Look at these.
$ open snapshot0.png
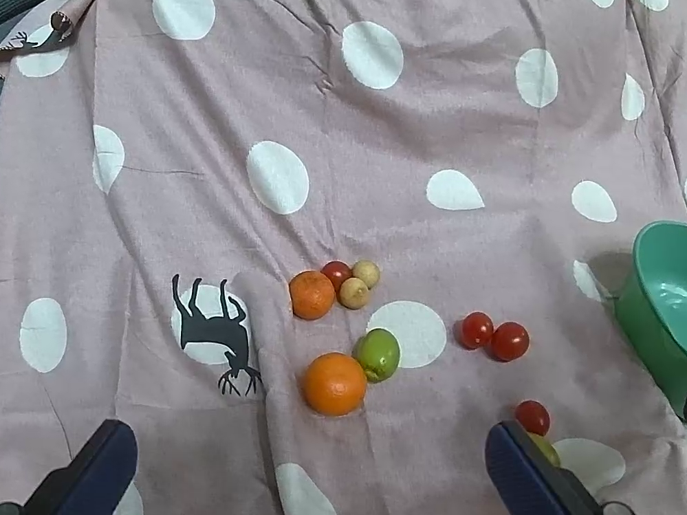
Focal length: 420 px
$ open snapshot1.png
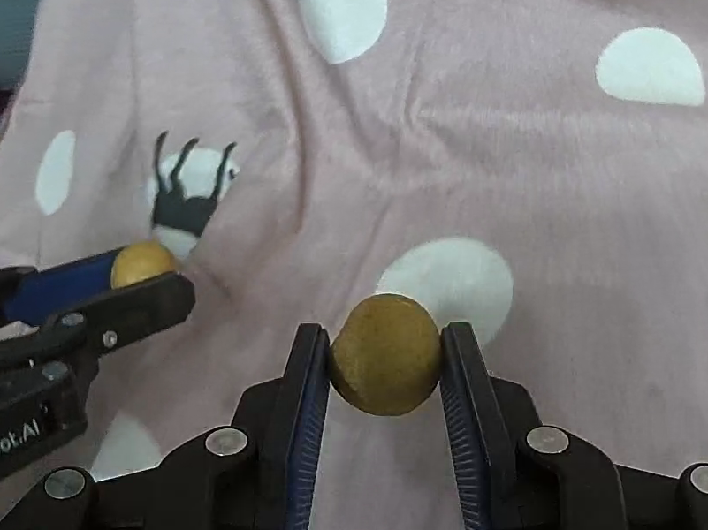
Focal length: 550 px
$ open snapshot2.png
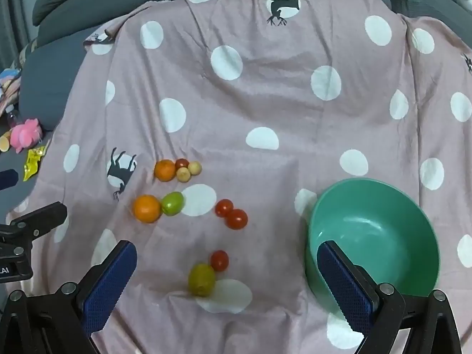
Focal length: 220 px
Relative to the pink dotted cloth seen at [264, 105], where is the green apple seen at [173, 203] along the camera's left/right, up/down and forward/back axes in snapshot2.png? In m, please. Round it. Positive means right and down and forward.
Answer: (-0.16, 0.19, -0.08)
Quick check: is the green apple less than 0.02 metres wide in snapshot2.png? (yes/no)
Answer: no
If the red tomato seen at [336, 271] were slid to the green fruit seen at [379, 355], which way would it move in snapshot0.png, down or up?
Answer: down
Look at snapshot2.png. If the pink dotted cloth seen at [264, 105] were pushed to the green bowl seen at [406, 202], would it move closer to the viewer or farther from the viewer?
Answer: closer
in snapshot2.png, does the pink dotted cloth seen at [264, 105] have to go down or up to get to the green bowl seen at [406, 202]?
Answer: down
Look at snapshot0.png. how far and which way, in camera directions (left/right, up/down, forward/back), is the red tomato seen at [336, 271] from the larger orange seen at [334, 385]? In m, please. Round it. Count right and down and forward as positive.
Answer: (0.01, -0.09, 0.09)
